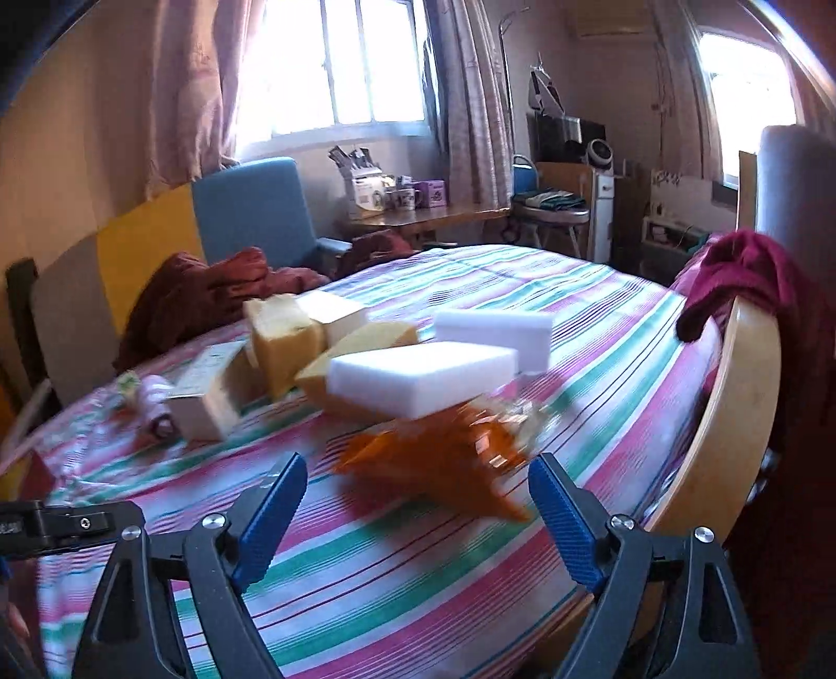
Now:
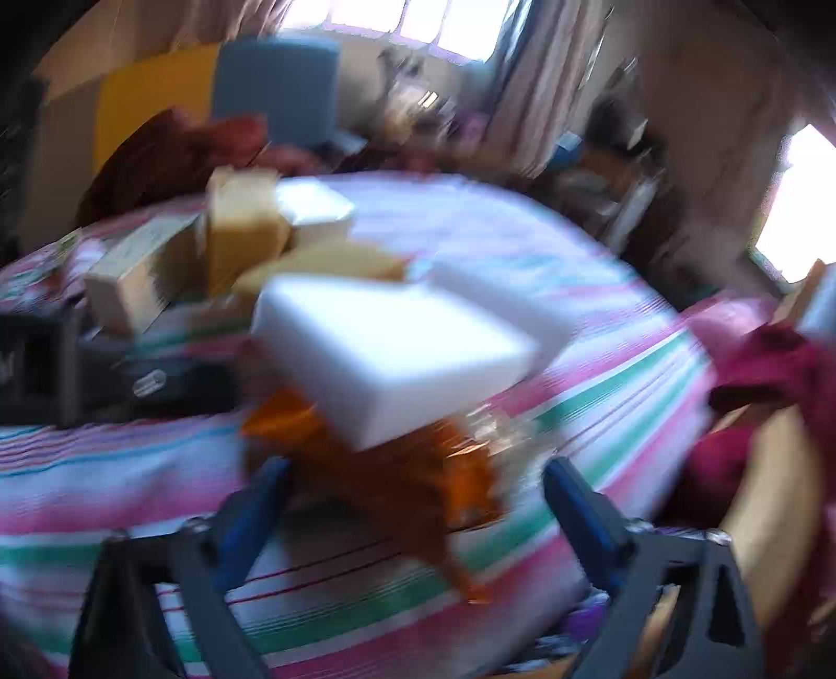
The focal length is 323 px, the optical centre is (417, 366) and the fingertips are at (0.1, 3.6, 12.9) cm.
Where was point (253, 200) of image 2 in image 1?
[286, 313]
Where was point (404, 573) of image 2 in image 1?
[479, 532]
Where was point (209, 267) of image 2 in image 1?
[268, 375]
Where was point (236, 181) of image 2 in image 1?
[266, 304]
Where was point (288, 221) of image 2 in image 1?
[319, 321]
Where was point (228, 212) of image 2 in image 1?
[272, 327]
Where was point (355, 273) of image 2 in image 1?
[382, 345]
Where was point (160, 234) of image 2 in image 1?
[221, 355]
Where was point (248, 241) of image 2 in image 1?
[295, 344]
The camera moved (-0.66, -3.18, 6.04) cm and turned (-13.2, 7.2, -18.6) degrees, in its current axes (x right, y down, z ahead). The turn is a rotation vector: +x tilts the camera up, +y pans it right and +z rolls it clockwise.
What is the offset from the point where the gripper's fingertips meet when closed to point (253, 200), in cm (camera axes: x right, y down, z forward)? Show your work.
Match in image 1: (286, 313)
Lens distortion: too large to triangulate
Estimated depth ~ 19.5 cm
Right of the camera ~ -12.3 cm
Down from the camera ~ -12.5 cm
Offset = (right, down, depth) - fingertips = (-12.3, -12.5, 19.5) - (0.1, 3.6, 12.9) = (-12.4, -16.1, 6.6) cm
If I closed now, would that point be between the fingertips? no
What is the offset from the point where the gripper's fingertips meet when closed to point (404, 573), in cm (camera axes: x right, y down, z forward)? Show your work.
Match in image 1: (479, 532)
Lens distortion: large, but it has little effect on this depth
Corrected for the turn = (479, 532) rotated by (13.2, -7.2, 18.6) degrees = (395, 450)
Shift in y = 450 - 573 = -123 px
Pixels from centre = 450 - 366 = 84 px
Depth = (focal length * move down - pixels from centre * move ahead) / shift = (323 * (-3.18) - 84 * 6.04) / (-123) = (-1027.14 - 507.36) / (-123) = -1534.5 / (-123) = 12.5 cm
Right of the camera ~ -0.6 cm
Down from the camera ~ 9.5 cm
Offset = (right, down, depth) - fingertips = (-0.6, 9.5, 12.5) - (0.1, 3.6, 12.9) = (-0.7, 5.9, -0.4) cm
If I closed now, would that point be between the fingertips? no
